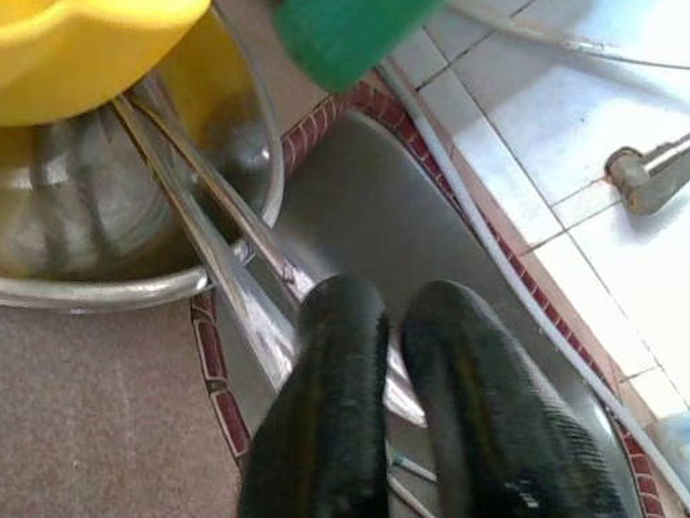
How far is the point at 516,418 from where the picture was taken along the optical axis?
0.208ft

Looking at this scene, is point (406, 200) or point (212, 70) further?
point (406, 200)

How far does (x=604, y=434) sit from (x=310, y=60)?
1.330 feet

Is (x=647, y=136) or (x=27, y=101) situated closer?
(x=27, y=101)

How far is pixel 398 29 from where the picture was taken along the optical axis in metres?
0.29

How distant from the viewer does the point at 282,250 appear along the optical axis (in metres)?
0.14

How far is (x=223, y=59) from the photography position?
7.04 inches

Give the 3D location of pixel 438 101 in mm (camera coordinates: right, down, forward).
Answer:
(82, -137, 474)

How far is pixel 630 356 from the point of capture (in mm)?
558

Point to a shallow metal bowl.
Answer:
[83, 245]

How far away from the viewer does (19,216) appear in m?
0.14

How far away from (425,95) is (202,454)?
1.318 feet

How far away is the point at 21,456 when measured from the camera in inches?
4.17

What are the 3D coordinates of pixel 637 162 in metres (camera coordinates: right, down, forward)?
(0.237, -0.078, 0.434)

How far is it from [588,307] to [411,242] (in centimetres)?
22.2

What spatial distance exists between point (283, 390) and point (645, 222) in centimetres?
50.2

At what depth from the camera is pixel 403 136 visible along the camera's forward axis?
405 mm

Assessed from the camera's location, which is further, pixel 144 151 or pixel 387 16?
pixel 387 16
